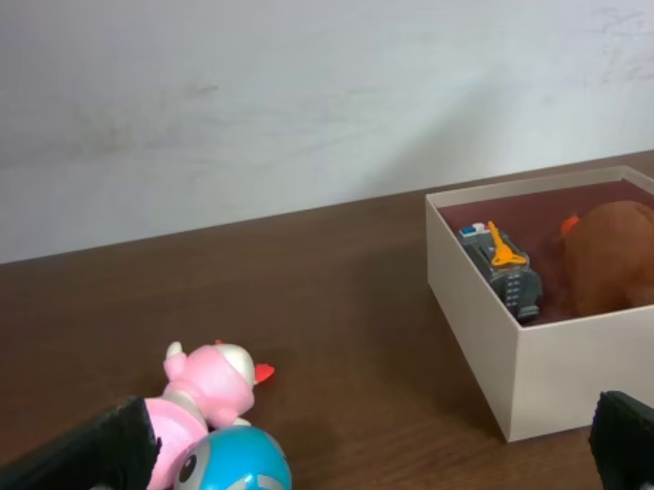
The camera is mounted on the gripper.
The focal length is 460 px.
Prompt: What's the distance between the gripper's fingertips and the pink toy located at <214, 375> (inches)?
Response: 9.4 inches.

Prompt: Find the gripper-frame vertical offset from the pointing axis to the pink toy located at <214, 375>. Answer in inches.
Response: 5.2 inches down.

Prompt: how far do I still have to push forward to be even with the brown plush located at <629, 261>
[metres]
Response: 0.226 metres.

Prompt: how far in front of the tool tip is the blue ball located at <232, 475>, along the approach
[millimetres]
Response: 80 millimetres.

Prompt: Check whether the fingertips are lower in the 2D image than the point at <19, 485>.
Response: No.

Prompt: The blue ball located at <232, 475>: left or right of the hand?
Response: Left.

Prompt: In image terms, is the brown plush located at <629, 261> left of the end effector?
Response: No.

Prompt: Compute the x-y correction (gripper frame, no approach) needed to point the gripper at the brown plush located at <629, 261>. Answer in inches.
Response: 7.2 inches to the right; 3.0 inches down.

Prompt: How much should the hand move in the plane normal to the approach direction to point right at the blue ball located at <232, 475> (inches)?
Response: 2.7 inches to the left; 4.7 inches down.

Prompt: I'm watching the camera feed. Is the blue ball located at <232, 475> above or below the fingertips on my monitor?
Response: Below.

